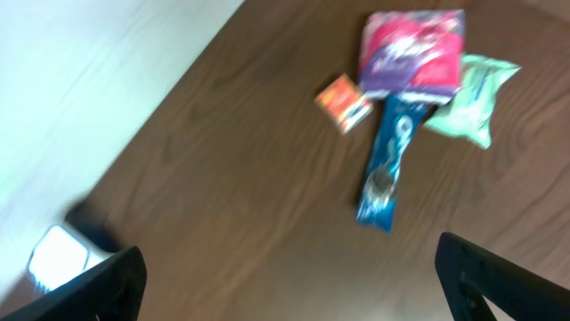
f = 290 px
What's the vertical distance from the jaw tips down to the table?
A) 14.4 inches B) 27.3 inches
A
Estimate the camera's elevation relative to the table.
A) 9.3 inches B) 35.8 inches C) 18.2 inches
C
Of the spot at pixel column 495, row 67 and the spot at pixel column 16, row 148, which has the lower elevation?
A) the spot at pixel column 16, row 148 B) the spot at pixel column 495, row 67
B
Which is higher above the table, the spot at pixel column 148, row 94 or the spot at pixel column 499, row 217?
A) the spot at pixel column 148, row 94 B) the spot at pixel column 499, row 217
A
